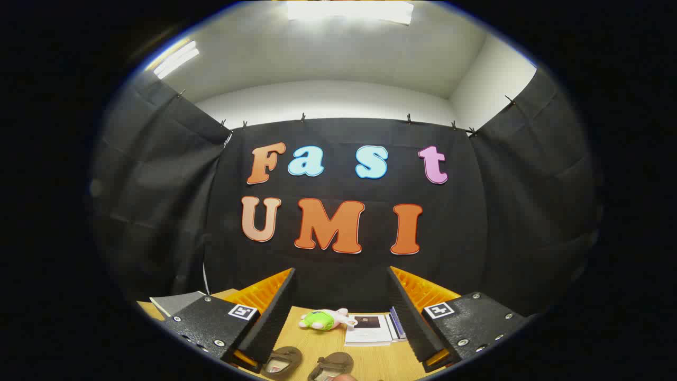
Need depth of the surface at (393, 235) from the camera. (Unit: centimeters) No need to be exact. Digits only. 86
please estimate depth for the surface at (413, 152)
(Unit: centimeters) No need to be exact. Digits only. 102
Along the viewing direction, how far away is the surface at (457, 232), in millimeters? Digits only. 809
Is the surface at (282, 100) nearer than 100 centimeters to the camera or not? no
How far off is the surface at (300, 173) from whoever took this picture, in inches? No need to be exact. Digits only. 41
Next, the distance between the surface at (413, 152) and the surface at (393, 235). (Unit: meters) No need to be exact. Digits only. 0.61
